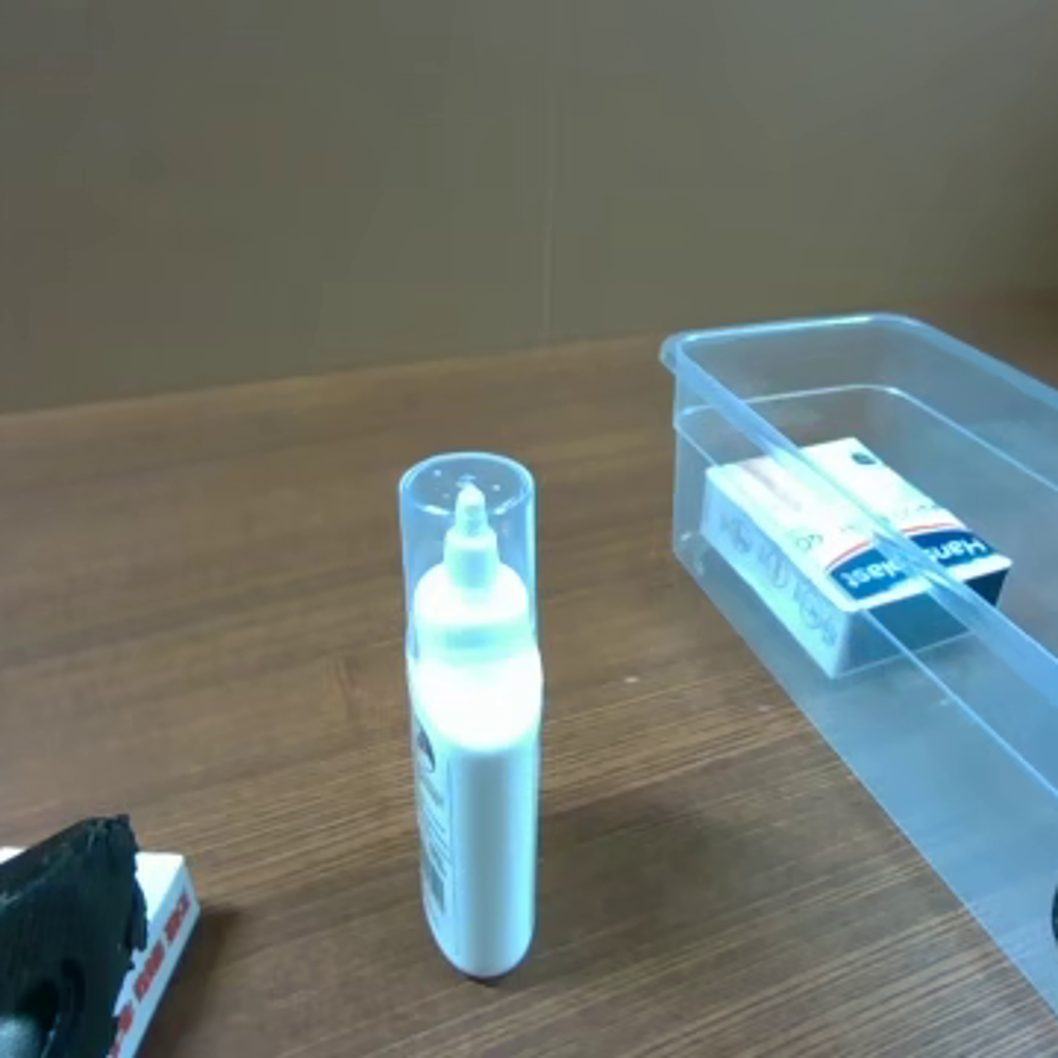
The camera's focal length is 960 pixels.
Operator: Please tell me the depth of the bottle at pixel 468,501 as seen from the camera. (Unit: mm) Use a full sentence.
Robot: The bottle at pixel 468,501 appears at a camera distance of 201 millimeters.
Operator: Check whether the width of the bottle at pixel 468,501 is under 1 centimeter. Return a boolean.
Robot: False
